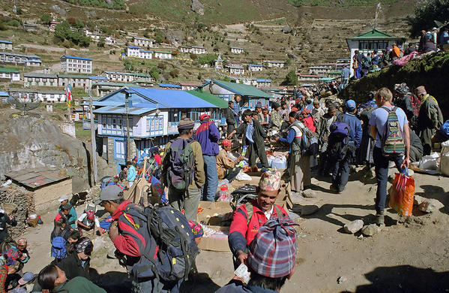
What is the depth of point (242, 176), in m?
7.270
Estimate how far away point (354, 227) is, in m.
4.316
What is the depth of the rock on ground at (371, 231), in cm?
410.5
